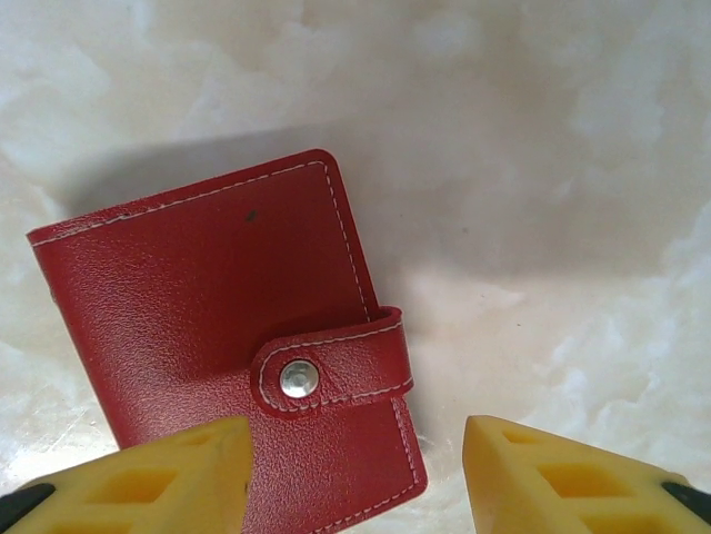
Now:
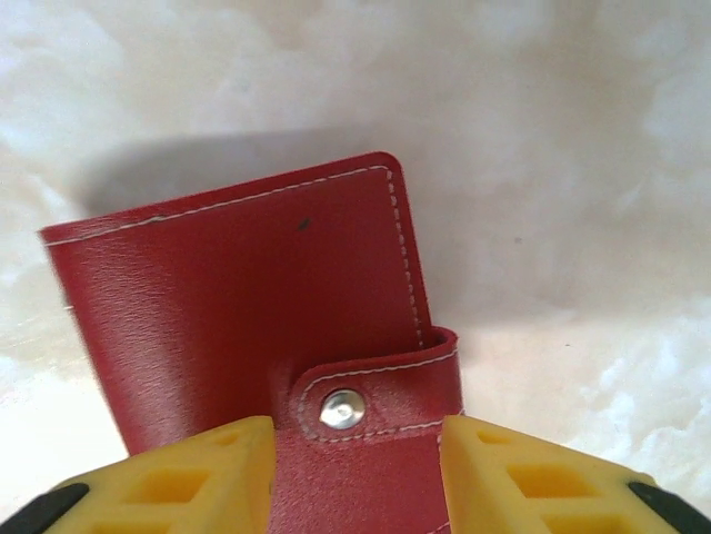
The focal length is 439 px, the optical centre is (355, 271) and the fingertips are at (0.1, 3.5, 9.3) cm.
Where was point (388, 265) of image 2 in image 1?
[331, 249]
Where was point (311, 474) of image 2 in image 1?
[276, 443]
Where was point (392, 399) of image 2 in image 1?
[343, 368]
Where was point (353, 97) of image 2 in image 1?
[310, 109]
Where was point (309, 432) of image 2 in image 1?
[270, 402]
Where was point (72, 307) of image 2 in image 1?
[56, 298]
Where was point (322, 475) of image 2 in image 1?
[286, 443]
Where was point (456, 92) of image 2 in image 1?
[399, 102]
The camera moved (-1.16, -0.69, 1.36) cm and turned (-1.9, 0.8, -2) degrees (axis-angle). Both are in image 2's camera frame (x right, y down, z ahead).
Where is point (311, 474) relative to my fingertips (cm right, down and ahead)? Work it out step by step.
In image 1: (276, 443)
Lens distortion: small
With the camera's turn undone = (276, 443) rotated by (1.9, -0.8, 2) degrees = (265, 424)
Disparity in y = 424 - 474 = -50 px
Pixels from centre = 424 - 271 = 153 px
Depth = (focal length * move down - pixels from centre * move ahead) / disparity = (439 * (-0.69) - 153 * 1.36) / (-50) = (-302.91 - 208.08) / (-50) = -510.99 / (-50) = 10.2 cm
Right of the camera = (x - centre x) * depth / focal length = (311 - 355) * 10.2 / 439 = -1.0 cm
Down from the camera = (y - centre y) * depth / focal length = (474 - 271) * 10.2 / 439 = 4.7 cm
From the fingertips = (right, down, depth) - fingertips = (-1.0, 4.7, 10.2) - (0.1, 3.5, 9.3) = (-1.1, 1.2, 0.9) cm
Would the fingertips close on that exact spot? maybe
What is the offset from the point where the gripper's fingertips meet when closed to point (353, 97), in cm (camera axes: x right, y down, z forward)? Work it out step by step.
In image 1: (310, 109)
Lens distortion: small
With the camera's turn undone = (310, 109) rotated by (1.9, -0.8, 2) degrees = (309, 90)
Disparity in x = 309 - 353 = -44 px
Pixels from centre = 309 - 355 = -46 px
Depth = (focal length * move right - pixels from centre * move ahead) / disparity = (439 * (-1.16) - (-46) * 1.36) / (-44) = (-509.24 - (-62.56)) / (-44) = -446.68 / (-44) = 10.2 cm
Right of the camera = (x - centre x) * depth / focal length = (353 - 355) * 10.2 / 439 = 0.0 cm
Down from the camera = (y - centre y) * depth / focal length = (97 - 271) * 10.2 / 439 = -4.0 cm
From the fingertips = (right, down, depth) - fingertips = (0.0, -4.0, 10.2) - (0.1, 3.5, 9.3) = (-0.1, -7.5, 0.9) cm
Would the fingertips close on that exact spot? no
